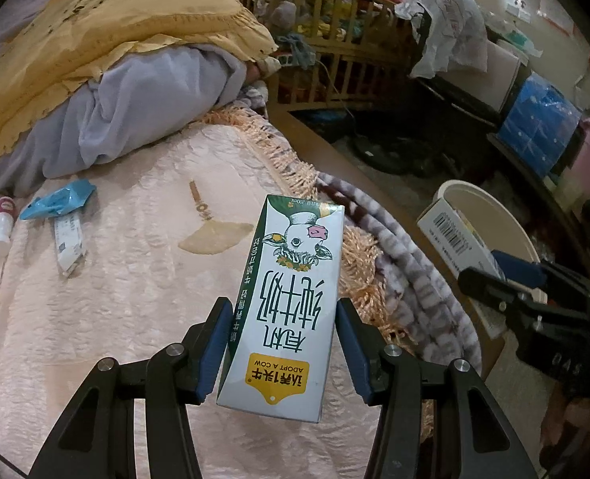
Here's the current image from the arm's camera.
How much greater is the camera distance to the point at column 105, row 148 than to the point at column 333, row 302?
About 0.107 m further away.

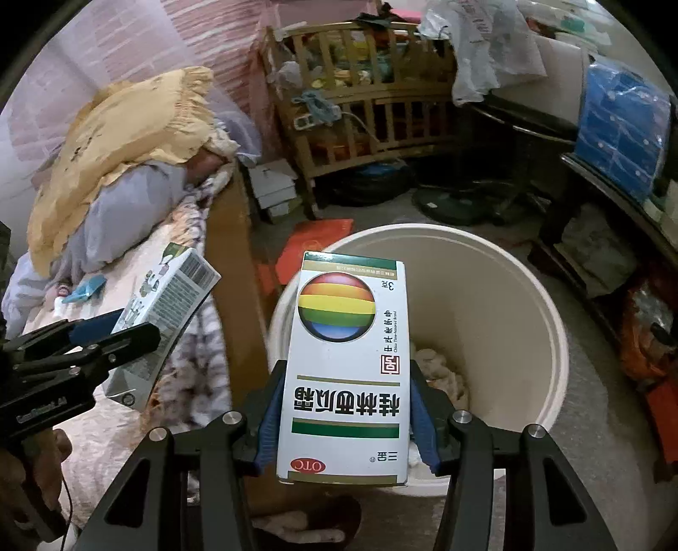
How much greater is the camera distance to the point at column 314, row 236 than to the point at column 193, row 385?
About 0.674 m further away.

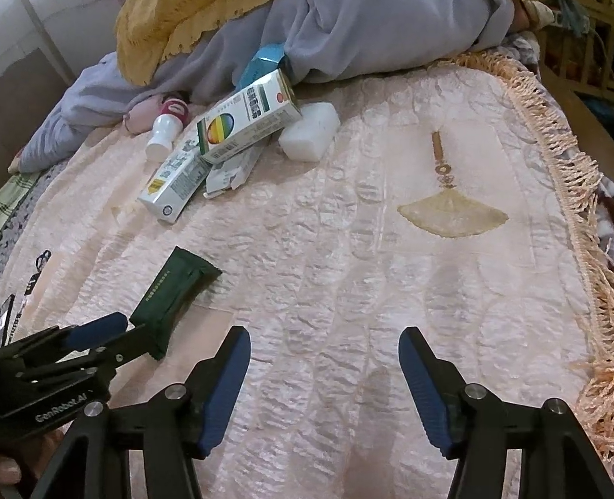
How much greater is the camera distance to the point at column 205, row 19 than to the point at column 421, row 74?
About 0.051 m further away.

